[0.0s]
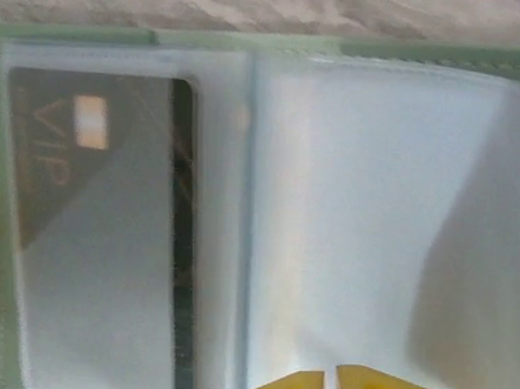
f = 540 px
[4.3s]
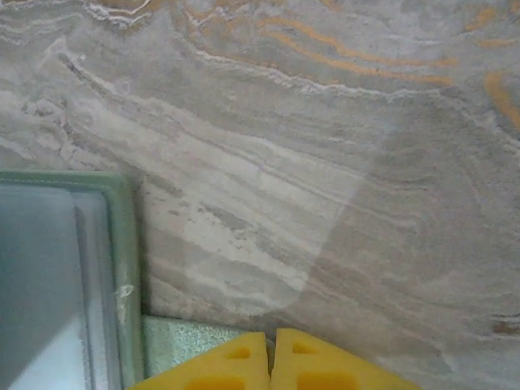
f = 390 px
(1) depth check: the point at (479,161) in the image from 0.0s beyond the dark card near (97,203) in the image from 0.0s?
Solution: no
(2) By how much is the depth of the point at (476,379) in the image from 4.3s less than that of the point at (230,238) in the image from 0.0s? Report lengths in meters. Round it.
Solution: 0.04 m
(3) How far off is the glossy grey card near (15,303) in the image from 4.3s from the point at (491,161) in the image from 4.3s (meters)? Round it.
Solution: 0.13 m
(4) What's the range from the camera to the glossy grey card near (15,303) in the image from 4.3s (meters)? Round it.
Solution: 0.12 m
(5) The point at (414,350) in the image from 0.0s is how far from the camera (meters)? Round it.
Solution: 0.10 m
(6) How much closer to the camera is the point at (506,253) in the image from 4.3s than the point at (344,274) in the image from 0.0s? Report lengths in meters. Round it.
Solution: 0.03 m
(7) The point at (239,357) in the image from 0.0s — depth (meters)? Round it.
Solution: 0.12 m
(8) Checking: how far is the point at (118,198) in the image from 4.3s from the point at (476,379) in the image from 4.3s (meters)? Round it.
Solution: 0.10 m
